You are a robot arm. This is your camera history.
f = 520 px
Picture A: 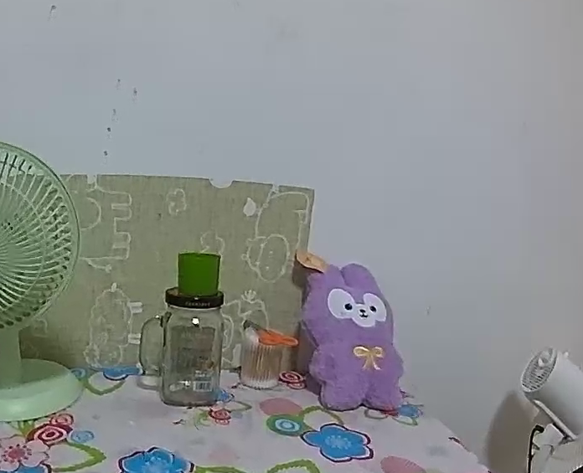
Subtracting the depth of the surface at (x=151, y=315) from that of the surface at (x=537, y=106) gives 16.5 centimetres.
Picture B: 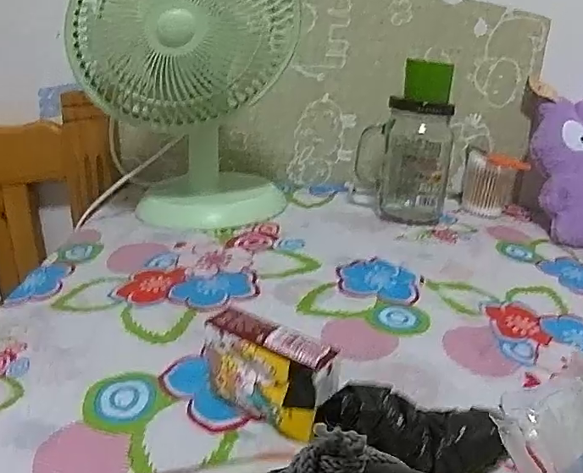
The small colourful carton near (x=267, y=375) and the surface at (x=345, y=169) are 48.6 centimetres apart.
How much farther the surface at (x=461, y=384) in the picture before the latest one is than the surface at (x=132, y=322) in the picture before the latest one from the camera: 18.0 centimetres.
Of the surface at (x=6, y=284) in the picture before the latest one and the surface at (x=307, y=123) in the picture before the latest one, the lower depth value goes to the surface at (x=6, y=284) in the picture before the latest one.
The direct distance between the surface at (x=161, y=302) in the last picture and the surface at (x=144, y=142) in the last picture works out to 37.2 centimetres.
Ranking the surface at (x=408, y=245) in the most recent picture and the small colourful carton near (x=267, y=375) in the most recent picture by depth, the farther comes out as the surface at (x=408, y=245) in the most recent picture.
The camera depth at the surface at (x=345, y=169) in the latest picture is 70.8 centimetres.
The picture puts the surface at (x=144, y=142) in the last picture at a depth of 70.1 centimetres.
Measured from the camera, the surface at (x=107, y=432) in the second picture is 25.9 centimetres away.
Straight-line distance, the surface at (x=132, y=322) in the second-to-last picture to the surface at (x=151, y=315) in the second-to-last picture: 2.9 centimetres.
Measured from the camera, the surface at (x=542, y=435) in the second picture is 12.5 centimetres away.
